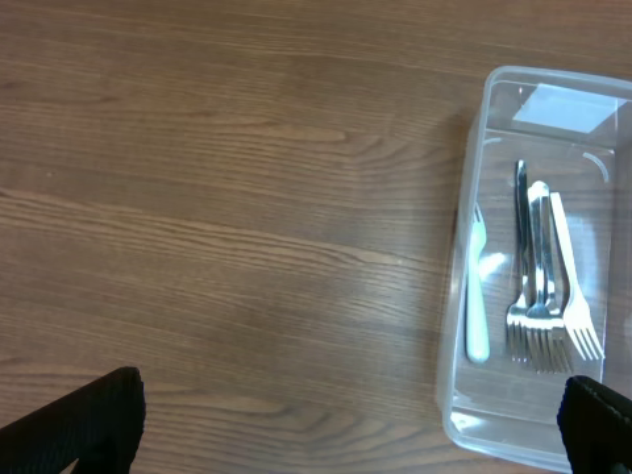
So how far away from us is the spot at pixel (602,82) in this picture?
344 mm

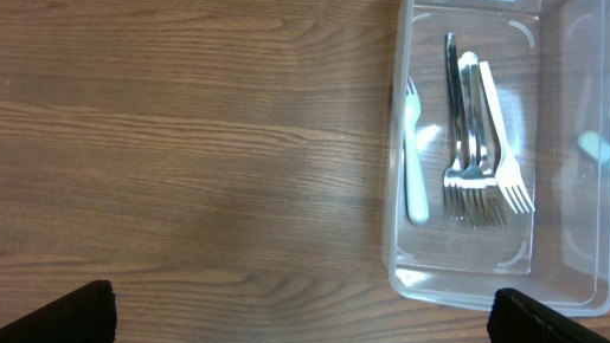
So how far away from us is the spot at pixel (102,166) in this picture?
421 mm

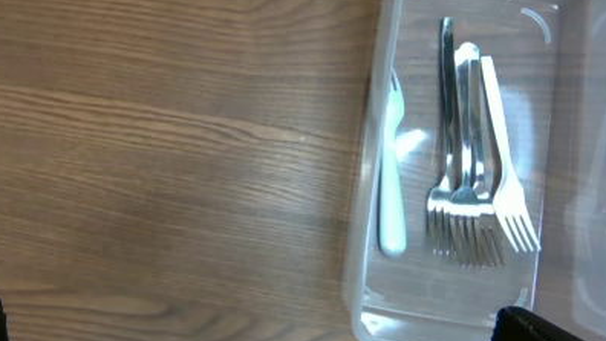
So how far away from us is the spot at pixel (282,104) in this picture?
430 mm

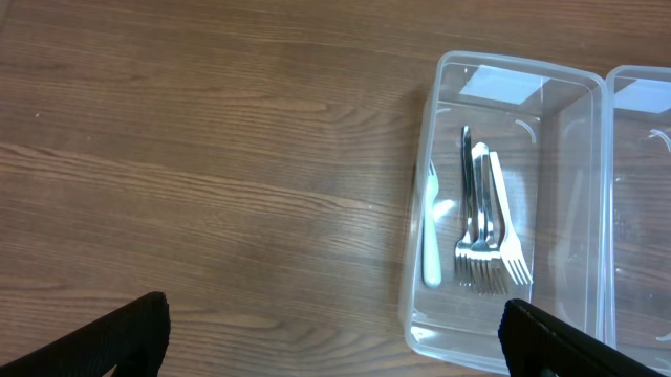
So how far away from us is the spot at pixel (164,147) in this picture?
446 mm

